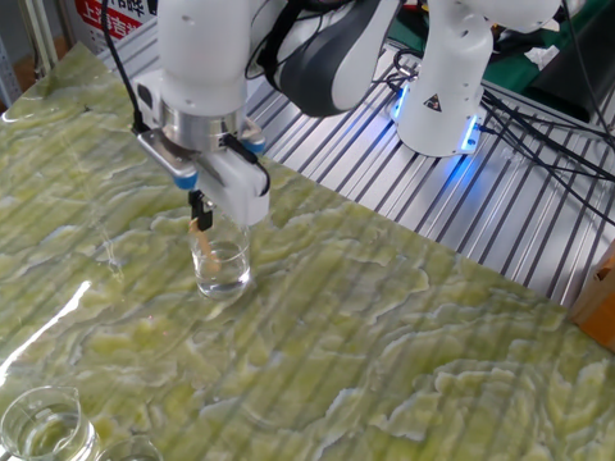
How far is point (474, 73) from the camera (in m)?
0.990
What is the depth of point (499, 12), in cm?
85.5
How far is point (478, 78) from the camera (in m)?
1.010
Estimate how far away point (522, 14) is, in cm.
83.6
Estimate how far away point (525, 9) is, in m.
0.828
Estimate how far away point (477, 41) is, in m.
0.954
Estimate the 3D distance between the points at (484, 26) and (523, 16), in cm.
14.1
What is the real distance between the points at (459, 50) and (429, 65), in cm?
6.9
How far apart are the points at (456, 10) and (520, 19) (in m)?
0.127
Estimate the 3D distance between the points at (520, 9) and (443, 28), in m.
0.145
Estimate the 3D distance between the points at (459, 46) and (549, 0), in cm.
16.4
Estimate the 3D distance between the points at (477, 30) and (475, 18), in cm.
2.3
